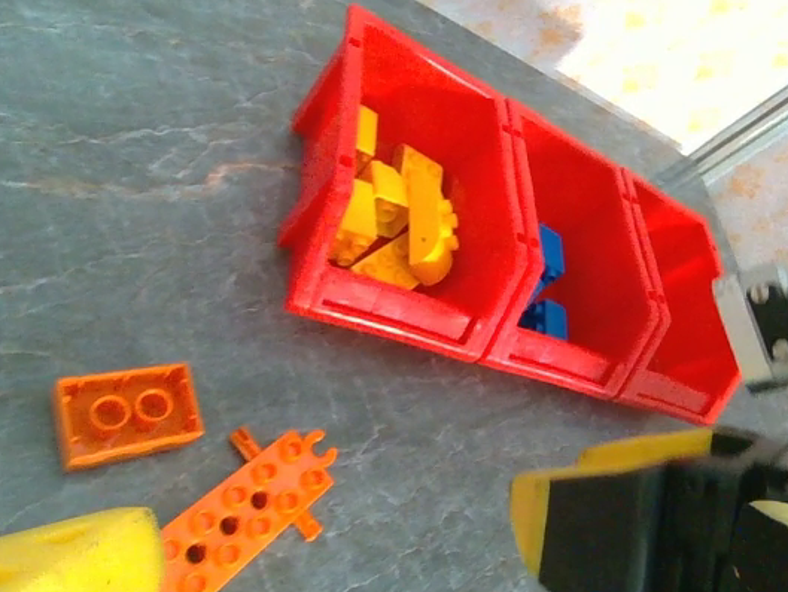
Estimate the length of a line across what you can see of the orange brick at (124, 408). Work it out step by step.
Physical span: about 3.4 cm
Endpoints: (116, 372), (135, 455)
Apparent span = sqrt((135 - 116)^2 + (455 - 372)^2) = 85 px
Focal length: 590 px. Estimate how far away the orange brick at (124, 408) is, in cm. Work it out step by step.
Depth = focal length * physical span / apparent span = 590 * 3.4 / 85 = 23.6 cm
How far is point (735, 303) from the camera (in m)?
0.188
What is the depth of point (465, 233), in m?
0.375
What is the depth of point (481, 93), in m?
0.384
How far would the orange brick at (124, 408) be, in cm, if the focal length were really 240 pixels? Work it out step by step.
Depth = focal length * physical span / apparent span = 240 * 3.4 / 85 = 9.6 cm
